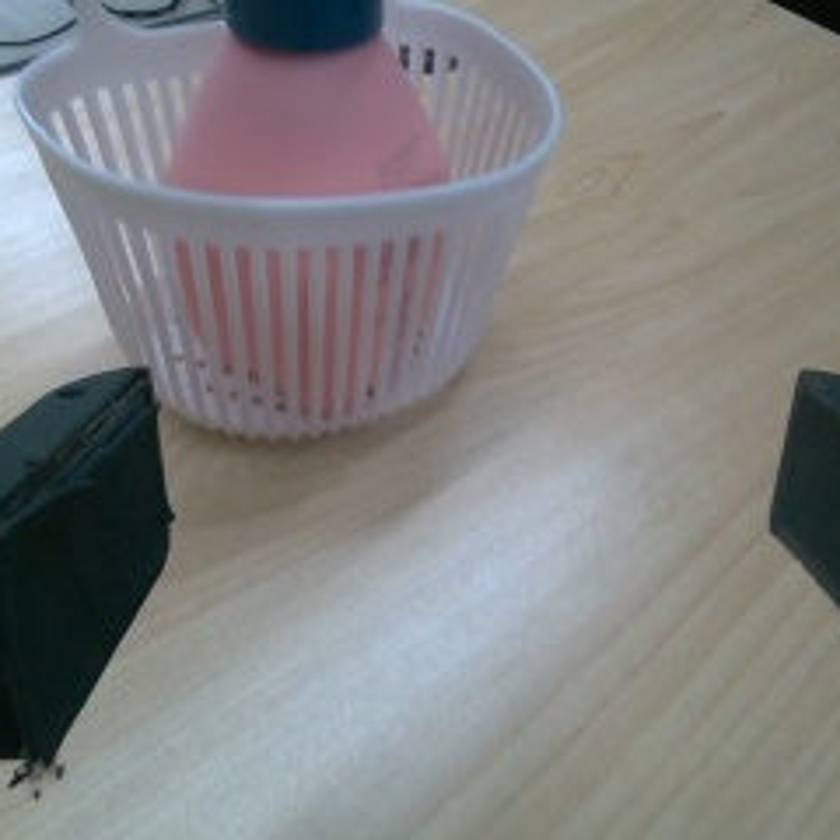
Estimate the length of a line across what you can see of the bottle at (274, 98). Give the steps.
True size ≈ 5.7 cm
Endpoints: (194, 98), (418, 98)
Size in pixels = 418 - 194 = 224 px
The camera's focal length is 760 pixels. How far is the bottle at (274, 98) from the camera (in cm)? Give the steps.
Depth = focal length · true size / size in pixels = 760 · 5.7 / 224 = 19.3 cm
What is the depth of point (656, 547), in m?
0.23
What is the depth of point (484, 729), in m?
0.20
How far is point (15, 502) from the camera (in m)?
0.07
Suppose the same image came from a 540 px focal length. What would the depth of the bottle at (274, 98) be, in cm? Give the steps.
Depth = focal length · true size / size in pixels = 540 · 5.7 / 224 = 13.7 cm
